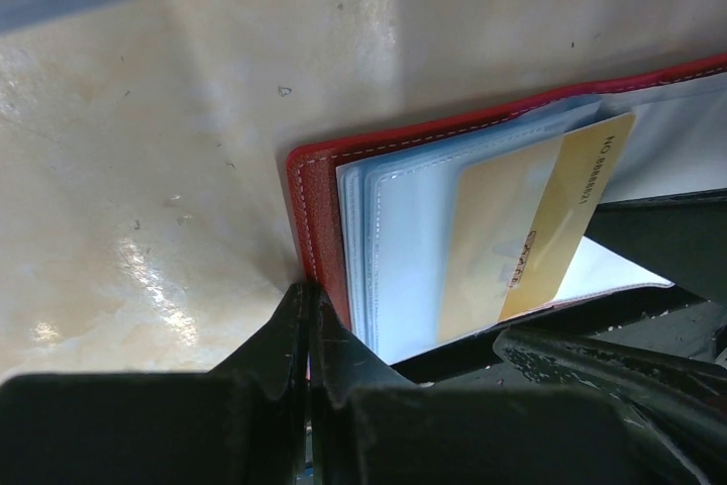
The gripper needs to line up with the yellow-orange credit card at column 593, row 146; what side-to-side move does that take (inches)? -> Right by 3.1in
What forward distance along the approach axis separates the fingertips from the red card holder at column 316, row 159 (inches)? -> 0.2in
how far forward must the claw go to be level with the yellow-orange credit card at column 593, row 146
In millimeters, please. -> 17mm
